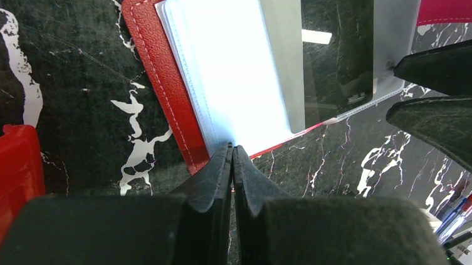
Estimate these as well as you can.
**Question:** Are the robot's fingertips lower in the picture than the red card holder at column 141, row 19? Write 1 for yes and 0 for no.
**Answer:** 1

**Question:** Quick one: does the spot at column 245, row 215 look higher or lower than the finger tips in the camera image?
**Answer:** lower

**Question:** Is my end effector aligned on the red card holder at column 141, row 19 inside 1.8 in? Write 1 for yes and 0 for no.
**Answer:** 0

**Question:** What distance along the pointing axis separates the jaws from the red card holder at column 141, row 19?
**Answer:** 1.4 cm

